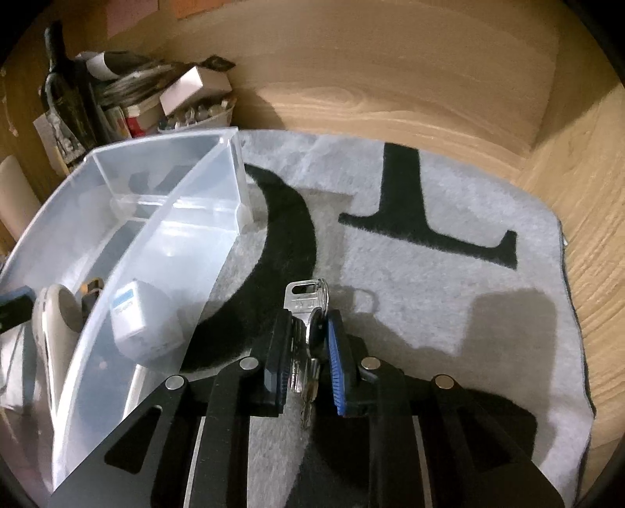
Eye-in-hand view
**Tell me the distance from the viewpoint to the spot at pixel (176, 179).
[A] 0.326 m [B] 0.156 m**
B

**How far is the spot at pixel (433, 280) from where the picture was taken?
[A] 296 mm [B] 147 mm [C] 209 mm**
B

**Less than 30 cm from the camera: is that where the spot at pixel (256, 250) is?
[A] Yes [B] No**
A

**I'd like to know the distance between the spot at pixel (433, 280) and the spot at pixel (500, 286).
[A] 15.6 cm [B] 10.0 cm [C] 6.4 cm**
C

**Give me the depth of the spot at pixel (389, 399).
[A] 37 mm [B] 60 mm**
B

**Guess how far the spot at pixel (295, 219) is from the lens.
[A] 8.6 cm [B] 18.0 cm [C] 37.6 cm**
B

